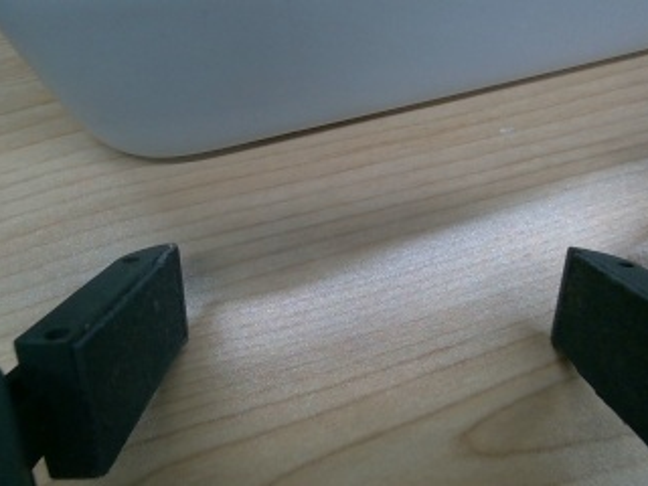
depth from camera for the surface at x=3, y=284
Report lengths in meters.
The camera sees the surface at x=3, y=284 at a depth of 0.106 meters.

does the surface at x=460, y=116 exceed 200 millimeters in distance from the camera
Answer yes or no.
no

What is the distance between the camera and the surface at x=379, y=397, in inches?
The z-distance from the camera to the surface at x=379, y=397 is 3.7 inches.

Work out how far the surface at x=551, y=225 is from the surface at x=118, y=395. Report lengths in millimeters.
As the crow flies, the surface at x=551, y=225 to the surface at x=118, y=395 is 106 millimeters.

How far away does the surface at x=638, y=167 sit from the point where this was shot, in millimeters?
In camera coordinates, the surface at x=638, y=167 has a depth of 123 millimeters.

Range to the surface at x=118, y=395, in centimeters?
The estimated depth of the surface at x=118, y=395 from the camera is 6.6 centimeters.

